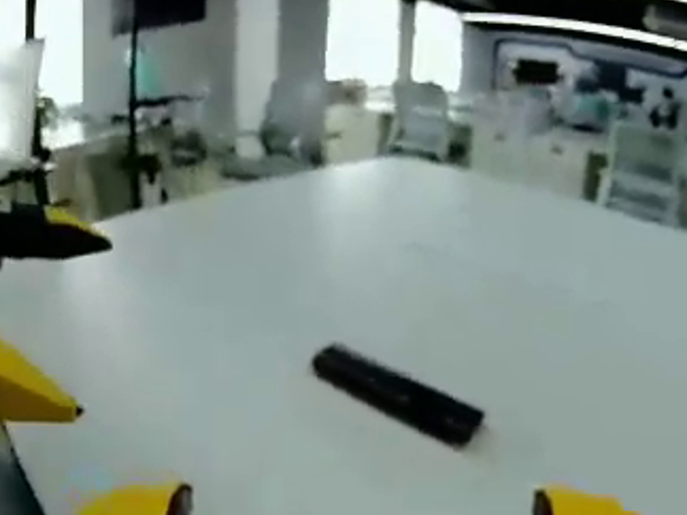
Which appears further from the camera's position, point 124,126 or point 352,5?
point 352,5

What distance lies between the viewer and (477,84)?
479.0cm

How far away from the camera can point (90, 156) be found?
76.66 inches

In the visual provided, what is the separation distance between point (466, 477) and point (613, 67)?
4.932 meters

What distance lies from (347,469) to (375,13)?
4670 millimetres

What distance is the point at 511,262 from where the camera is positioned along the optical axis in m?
0.628

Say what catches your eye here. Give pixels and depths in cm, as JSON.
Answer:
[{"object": "remote control", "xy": [398, 392], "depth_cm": 33.8}]

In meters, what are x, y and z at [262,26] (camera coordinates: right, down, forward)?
(-0.670, -1.893, 3.296)

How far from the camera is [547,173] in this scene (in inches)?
91.94

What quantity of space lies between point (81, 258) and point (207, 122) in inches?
78.64

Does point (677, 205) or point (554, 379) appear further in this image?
point (677, 205)

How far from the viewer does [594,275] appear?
60.4 cm

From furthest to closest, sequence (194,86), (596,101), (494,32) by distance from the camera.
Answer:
(494,32) → (596,101) → (194,86)

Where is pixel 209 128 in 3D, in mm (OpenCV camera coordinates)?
(-769, -740, 2425)

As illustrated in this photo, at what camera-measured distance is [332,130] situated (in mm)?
2959

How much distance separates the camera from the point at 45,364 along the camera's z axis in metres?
0.352

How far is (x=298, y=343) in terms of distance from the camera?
1.385 ft

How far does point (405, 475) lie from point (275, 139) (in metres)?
2.420
